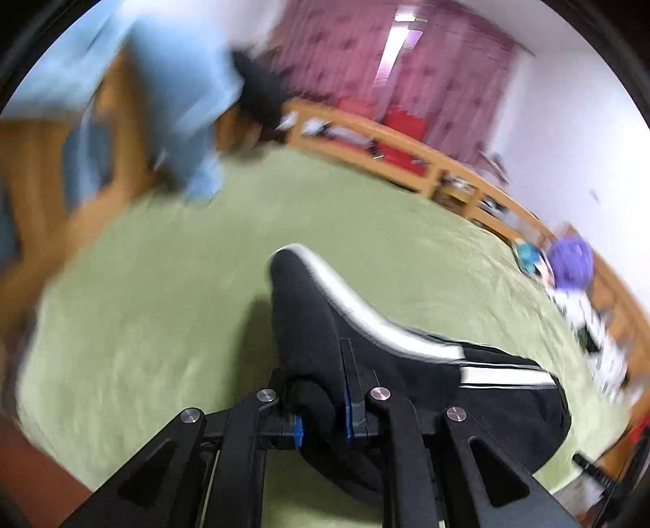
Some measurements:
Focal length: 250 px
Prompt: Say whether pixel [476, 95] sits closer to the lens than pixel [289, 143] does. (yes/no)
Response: No.

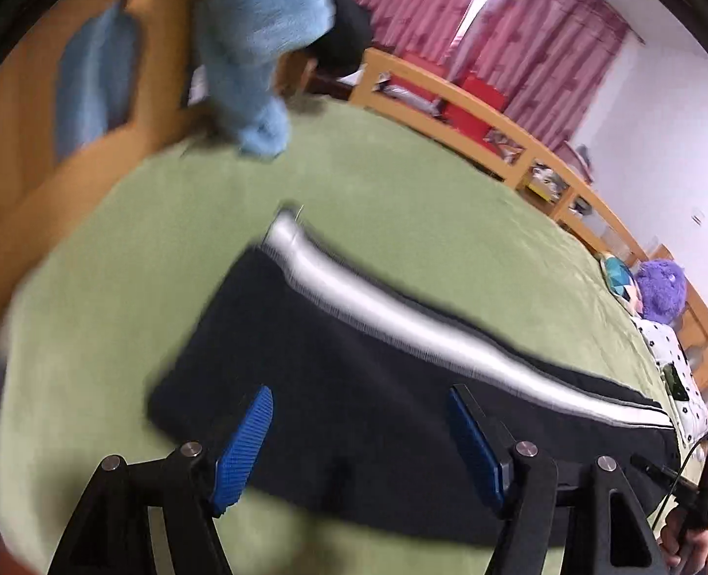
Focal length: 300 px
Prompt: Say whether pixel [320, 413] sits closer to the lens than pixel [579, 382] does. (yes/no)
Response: Yes.

